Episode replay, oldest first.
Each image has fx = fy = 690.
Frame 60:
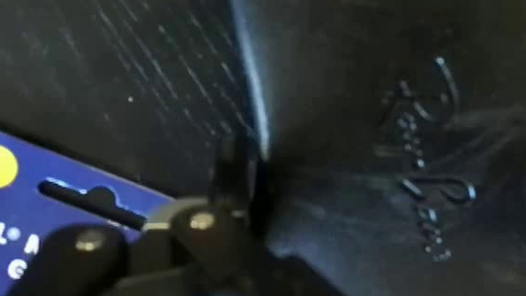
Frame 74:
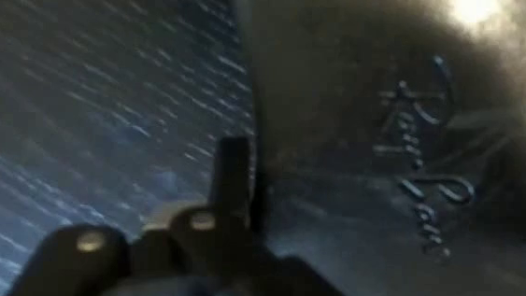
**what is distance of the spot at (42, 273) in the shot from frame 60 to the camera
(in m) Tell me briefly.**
0.107 meters from the camera.

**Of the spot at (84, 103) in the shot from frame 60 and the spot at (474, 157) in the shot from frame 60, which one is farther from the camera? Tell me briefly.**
I think the spot at (84, 103) in the shot from frame 60.

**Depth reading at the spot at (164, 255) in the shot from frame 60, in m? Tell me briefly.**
0.121 meters or so.

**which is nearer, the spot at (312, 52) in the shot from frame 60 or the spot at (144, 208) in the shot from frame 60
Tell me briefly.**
I'd say the spot at (312, 52) in the shot from frame 60.

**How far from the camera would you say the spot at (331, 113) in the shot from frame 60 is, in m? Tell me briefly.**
The depth is 0.143 meters.

